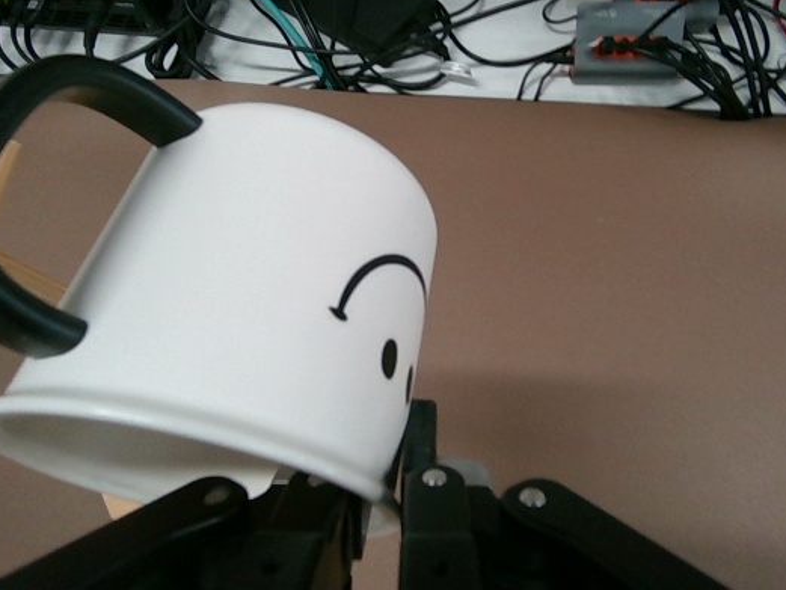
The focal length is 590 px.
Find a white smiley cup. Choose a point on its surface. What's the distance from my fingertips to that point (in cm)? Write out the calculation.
Where the fingertips would meet: at (390, 455), depth ≈ 16.4 cm
White smiley cup: at (233, 334), depth ≈ 11.1 cm
Forward = object depth - fingertip depth = 11.1 - 16.4 = -5.3 cm
Right of the fingertips ≈ -2.7 cm
Down from the fingertips ≈ -4.3 cm
Distance = sqrt(forward^2 + right^2 + down^2) = sqrt((-5.3)^2 + (-2.7)^2 + (-4.3)^2) = 7.3 cm
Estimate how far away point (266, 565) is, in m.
0.09
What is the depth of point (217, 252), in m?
0.12
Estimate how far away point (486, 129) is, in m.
0.51
